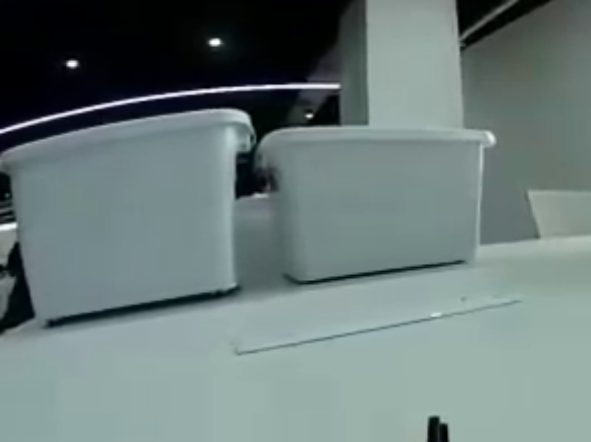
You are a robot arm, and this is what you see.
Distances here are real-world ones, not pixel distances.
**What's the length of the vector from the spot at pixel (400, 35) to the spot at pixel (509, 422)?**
3.18 metres

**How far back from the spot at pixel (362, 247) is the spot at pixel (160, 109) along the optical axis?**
4.15 metres

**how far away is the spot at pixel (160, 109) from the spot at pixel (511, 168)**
3.93 metres

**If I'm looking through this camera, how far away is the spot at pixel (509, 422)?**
0.16 metres

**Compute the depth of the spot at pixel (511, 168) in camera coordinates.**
3.45 metres

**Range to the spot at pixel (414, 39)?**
2.92 metres

